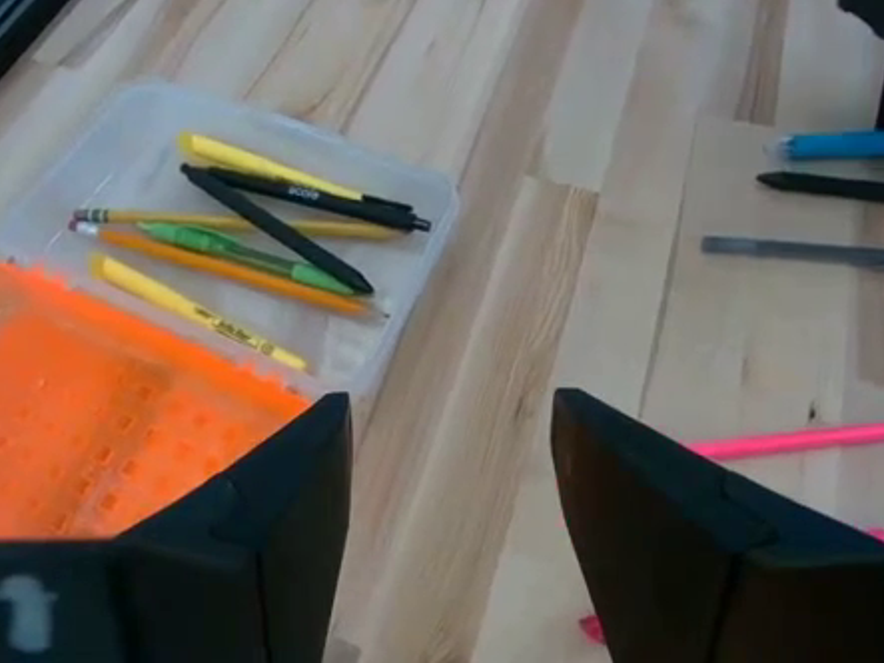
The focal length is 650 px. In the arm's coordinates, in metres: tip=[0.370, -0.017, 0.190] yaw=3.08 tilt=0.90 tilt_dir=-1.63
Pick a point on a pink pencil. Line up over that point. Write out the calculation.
Pink pencil: at (809, 440)
Spot straight below the gripper: (430, 591)
Offset right in the picture ~ 0.175 m
Offset up in the picture ~ 0.062 m
Picture right, in the arm's axes = (cos(yaw), sin(yaw)) = (cos(3.08), sin(3.08)) = (-0.998, 0.062)
Picture up, in the arm's axes = (-sin(yaw), cos(yaw)) = (-0.062, -0.998)
Move = offset right * picture right + offset up * picture up = 0.175 * (-0.998, 0.062) + 0.062 * (-0.062, -0.998) = (-0.178, -0.051) m
Target = tip + move = (0.370, -0.017) + (-0.178, -0.051) = (0.192, -0.068) m
Length of the move = sqrt((-0.178)**2 + (-0.051)**2) = 0.185 m
Lined up already (within 0.02 m)? 0.185 >= 0.02, so no
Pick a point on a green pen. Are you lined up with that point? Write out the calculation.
Green pen: at (198, 240)
Spot straight below the gripper: (430, 591)
Offset right in the picture ~ -0.122 m
Offset up in the picture ~ 0.174 m
Picture right, in the arm's axes = (cos(yaw), sin(yaw)) = (cos(3.08), sin(3.08)) = (-0.998, 0.062)
Picture up, in the arm's axes = (-sin(yaw), cos(yaw)) = (-0.062, -0.998)
Move = offset right * picture right + offset up * picture up = -0.122 * (-0.998, 0.062) + 0.174 * (-0.062, -0.998) = (0.111, -0.181) m
Target = tip + move = (0.370, -0.017) + (0.111, -0.181) = (0.481, -0.198) m
Length of the move = sqrt(0.111**2 + (-0.181)**2) = 0.212 m
Lined up (within 0.02 m)? 0.212 >= 0.02, so no
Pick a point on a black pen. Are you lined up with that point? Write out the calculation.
Black pen: at (216, 186)
Spot straight below the gripper: (430, 591)
Offset right in the picture ~ -0.117 m
Offset up in the picture ~ 0.211 m
Picture right, in the arm's axes = (cos(yaw), sin(yaw)) = (cos(3.08), sin(3.08)) = (-0.998, 0.062)
Picture up, in the arm's axes = (-sin(yaw), cos(yaw)) = (-0.062, -0.998)
Move = offset right * picture right + offset up * picture up = -0.117 * (-0.998, 0.062) + 0.211 * (-0.062, -0.998) = (0.104, -0.218) m
Target = tip + move = (0.370, -0.017) + (0.104, -0.218) = (0.474, -0.235) m
Length of the move = sqrt(0.104**2 + (-0.218)**2) = 0.242 m
Lined up (within 0.02 m)? 0.242 >= 0.02, so no
